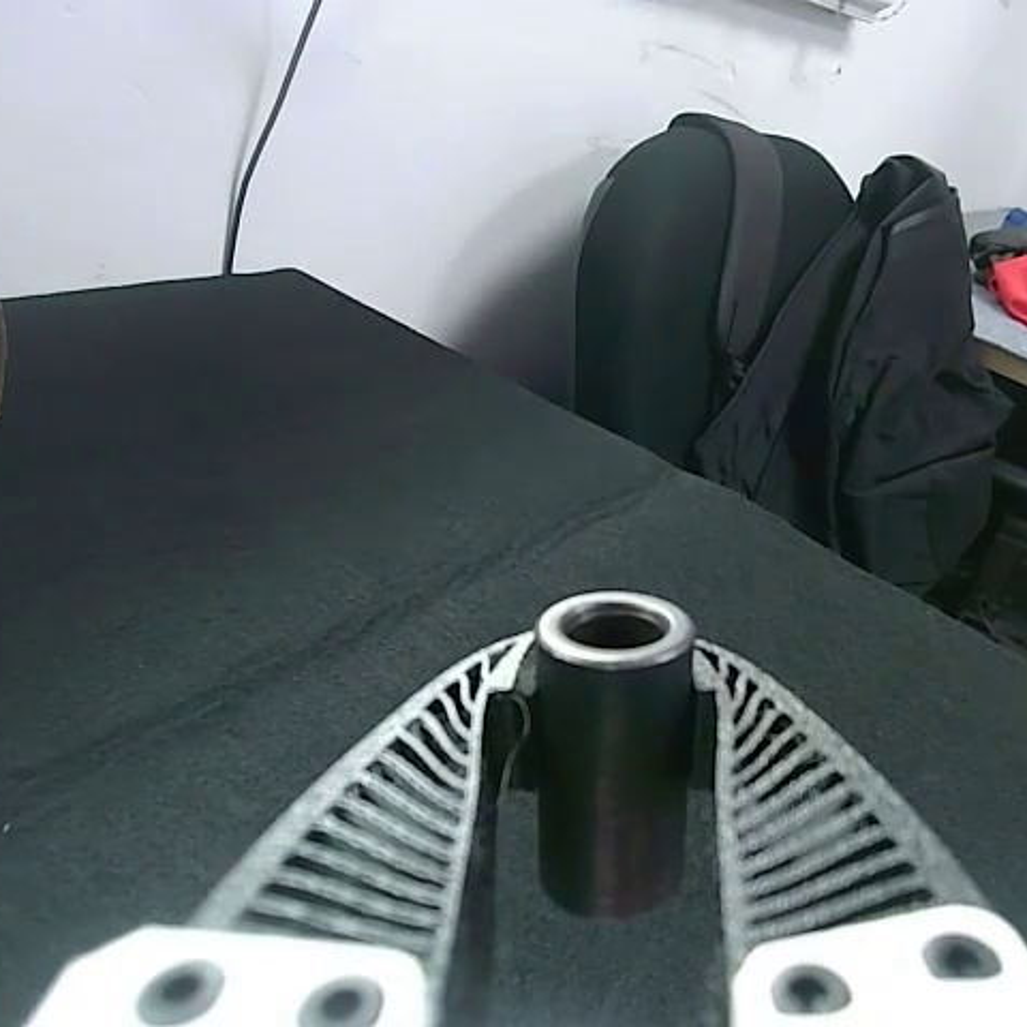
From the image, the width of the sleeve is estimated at 0.8 inches.
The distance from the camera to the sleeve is 4.6 inches.
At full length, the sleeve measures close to 1.6 inches.
